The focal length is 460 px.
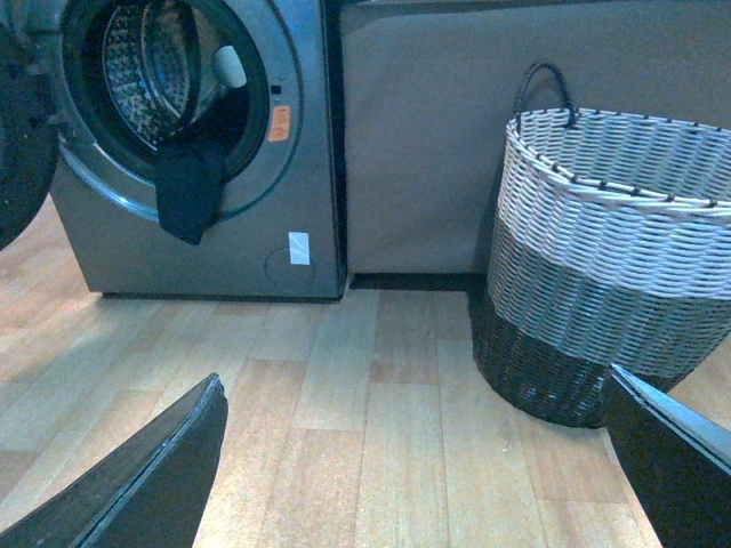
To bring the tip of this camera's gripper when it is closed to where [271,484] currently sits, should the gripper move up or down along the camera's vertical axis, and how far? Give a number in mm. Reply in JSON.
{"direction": "down", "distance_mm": 281}

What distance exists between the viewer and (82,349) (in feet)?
3.079

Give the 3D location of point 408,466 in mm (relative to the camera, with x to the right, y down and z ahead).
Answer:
(65, 289, 700)

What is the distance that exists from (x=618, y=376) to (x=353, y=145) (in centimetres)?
77.8

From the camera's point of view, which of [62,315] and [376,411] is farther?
[62,315]

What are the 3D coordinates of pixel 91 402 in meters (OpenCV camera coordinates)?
(-0.496, 0.223, 0.817)

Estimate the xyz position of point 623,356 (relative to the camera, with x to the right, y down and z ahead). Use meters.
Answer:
(0.362, 0.109, 0.636)

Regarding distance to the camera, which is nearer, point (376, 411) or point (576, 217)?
point (576, 217)

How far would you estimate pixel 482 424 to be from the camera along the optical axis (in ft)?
2.545

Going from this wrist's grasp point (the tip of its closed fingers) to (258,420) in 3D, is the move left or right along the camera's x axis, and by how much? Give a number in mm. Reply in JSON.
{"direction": "left", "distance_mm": 191}

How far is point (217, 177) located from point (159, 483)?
851 millimetres

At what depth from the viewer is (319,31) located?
74.4cm

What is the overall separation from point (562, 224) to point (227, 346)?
0.684 metres

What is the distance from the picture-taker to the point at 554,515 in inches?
24.69

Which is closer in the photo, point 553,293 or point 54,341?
point 553,293

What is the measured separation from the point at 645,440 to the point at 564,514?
0.657 m

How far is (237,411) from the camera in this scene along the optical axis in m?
0.800

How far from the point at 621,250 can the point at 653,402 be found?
55.0 centimetres

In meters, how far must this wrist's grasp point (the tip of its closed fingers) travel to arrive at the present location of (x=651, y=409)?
0.048

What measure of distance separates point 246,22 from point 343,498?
753 millimetres

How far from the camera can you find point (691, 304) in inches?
22.57

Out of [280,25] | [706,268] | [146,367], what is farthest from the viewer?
[146,367]

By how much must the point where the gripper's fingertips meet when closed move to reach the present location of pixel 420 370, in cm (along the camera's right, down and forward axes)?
(9.9, 15.5, 78.5)

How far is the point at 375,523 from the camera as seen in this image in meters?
0.619

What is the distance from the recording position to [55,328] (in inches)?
39.23

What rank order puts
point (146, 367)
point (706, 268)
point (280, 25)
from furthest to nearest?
point (146, 367) → point (280, 25) → point (706, 268)

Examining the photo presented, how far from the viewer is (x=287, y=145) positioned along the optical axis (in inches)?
32.65
